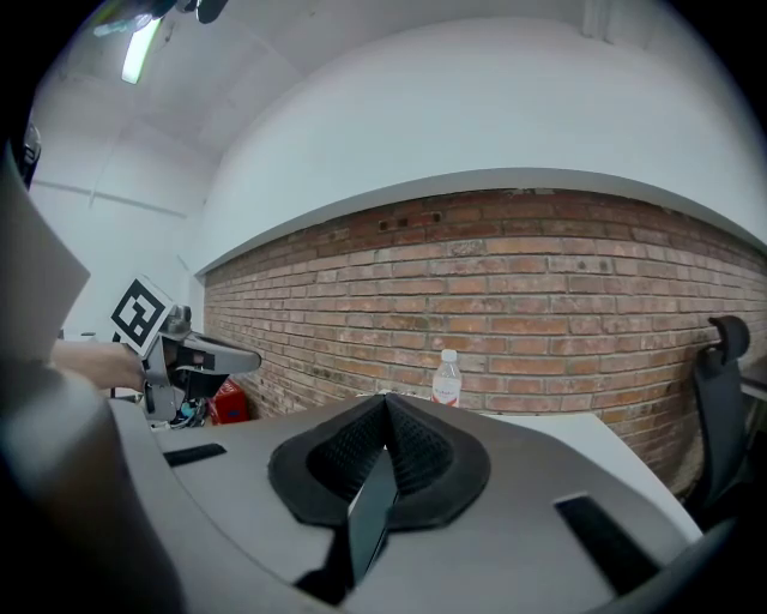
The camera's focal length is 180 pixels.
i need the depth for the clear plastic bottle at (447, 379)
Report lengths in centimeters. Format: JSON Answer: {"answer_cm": 35.6}
